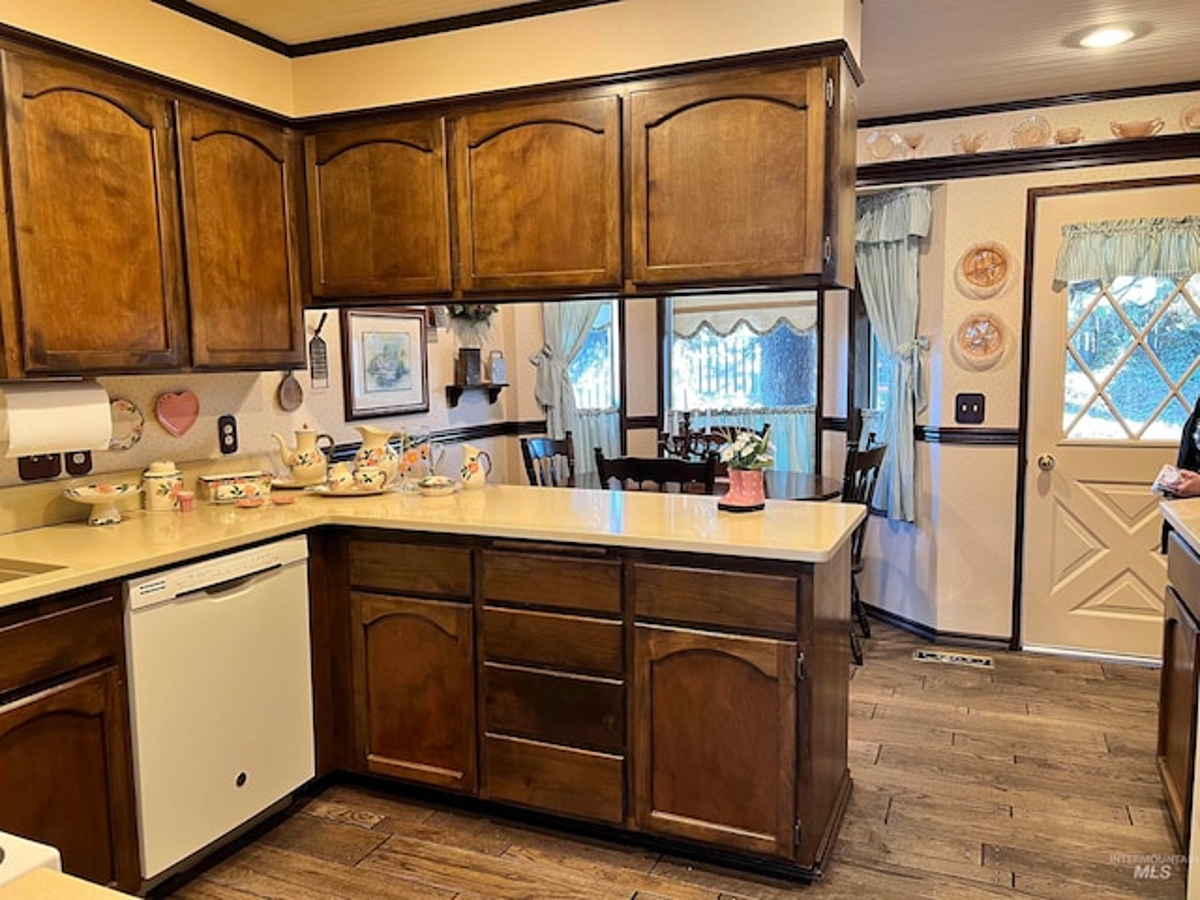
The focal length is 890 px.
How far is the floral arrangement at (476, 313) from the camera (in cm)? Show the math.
Edges: (448, 311), (498, 311)
Physical span ≈ 27.3 cm
Span in pixels = 498 - 448 = 50 px
Depth = focal length · physical span / span in pixels = 890 · 27.3 / 50 = 485.9 cm
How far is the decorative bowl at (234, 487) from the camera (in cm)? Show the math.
Edges: (199, 490), (271, 485)
Physical span ≈ 24.0 cm
Span in pixels = √((271 - 199)² + (490 - 485)²) = 72 px
Depth = focal length · physical span / span in pixels = 890 · 24.0 / 72 = 296.7 cm
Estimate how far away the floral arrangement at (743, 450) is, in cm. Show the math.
Edges: (719, 451), (774, 451)
Physical span ≈ 16.0 cm
Span in pixels = 774 - 719 = 55 px
Depth = focal length · physical span / span in pixels = 890 · 16.0 / 55 = 258.9 cm
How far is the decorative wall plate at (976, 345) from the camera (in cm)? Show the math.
Edges: (981, 312), (980, 371)
Physical span ≈ 27.1 cm
Span in pixels = √((981 - 980)² + (371 - 312)²) = 59 px
Depth = focal length · physical span / span in pixels = 890 · 27.1 / 59 = 408.8 cm
